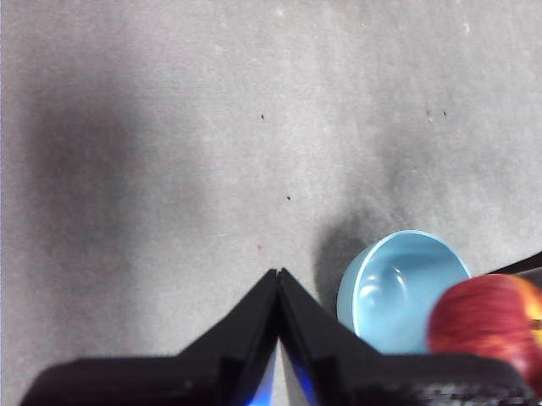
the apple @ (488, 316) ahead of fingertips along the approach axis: 5 centimetres
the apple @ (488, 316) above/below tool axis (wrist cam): down 5 centimetres
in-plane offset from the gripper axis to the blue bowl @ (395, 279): right 11 centimetres, down 11 centimetres
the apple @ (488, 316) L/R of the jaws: right
